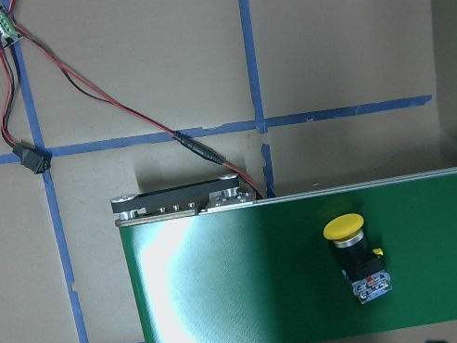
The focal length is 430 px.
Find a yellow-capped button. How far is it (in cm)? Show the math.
Pixel: (344, 226)
Edge pixels: (323, 232), (364, 221)
Size in the image = √((364 - 323)² + (232 - 221)²) = 42 px
True size ≈ 3.8 cm
Distance = focal length · true size / size in the image = 430 · 3.8 / 42 = 38.9 cm
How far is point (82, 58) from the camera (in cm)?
44.6
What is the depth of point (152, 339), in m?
0.426
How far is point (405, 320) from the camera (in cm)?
42.5
